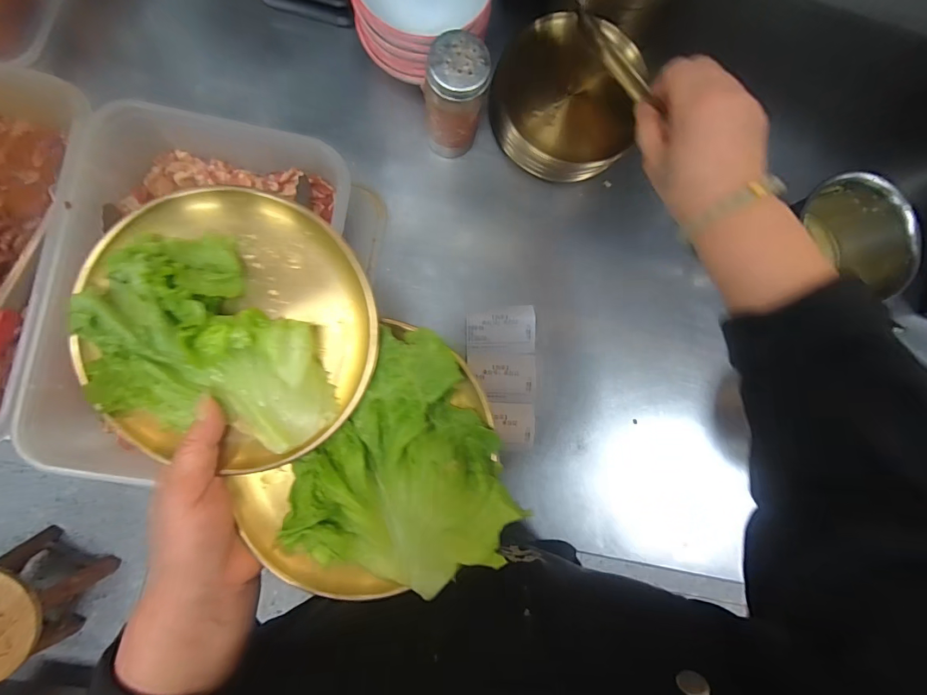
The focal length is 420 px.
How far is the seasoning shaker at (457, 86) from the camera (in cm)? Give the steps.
Edge pixels: (466, 31), (441, 156)
True span ≈ 13.0 cm
Span in the image = √((466 − 441)² + (156 − 31)²) = 127 px
Depth = focal length × true span / span in the image = 420 × 13.0 / 127 = 43.0 cm
